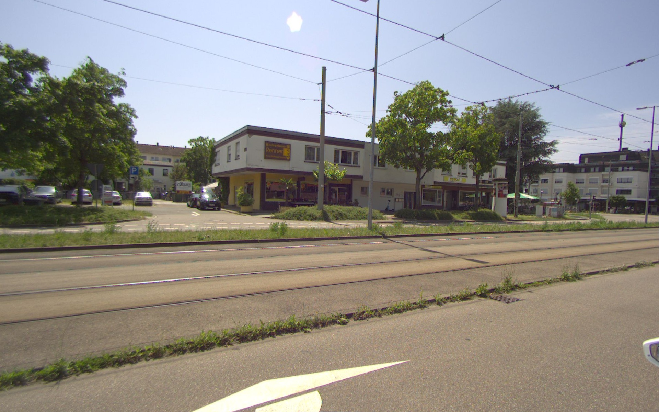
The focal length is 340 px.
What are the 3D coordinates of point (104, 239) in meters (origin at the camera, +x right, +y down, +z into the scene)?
(-5.91, 0.78, 8.80)

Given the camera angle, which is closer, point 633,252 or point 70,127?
point 633,252

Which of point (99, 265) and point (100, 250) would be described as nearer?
point (99, 265)

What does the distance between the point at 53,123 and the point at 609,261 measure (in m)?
24.8

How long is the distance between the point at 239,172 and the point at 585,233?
3064cm

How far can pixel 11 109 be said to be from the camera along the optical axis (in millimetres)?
15876

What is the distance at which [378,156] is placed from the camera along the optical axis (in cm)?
3229

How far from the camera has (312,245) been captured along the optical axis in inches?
388

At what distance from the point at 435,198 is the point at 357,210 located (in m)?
21.9

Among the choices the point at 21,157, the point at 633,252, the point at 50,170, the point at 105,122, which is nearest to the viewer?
the point at 633,252

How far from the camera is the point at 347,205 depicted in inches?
1002

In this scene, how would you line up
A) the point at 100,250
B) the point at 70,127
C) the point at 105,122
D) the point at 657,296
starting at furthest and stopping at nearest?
the point at 105,122 → the point at 70,127 → the point at 100,250 → the point at 657,296

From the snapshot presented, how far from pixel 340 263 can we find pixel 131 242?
570 cm

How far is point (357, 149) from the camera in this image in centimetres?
3413

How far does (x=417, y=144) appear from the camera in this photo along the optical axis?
26.4 meters

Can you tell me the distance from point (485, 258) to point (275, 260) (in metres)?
5.50

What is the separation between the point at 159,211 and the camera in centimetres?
2240

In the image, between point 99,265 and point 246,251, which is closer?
point 99,265

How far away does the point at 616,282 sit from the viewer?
6.80 meters

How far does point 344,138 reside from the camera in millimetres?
33052

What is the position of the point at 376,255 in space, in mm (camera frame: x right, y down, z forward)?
(1143, 1164, 8632)

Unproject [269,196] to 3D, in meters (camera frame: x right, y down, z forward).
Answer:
(-5.85, -1.02, 31.54)

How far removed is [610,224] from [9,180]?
196 feet
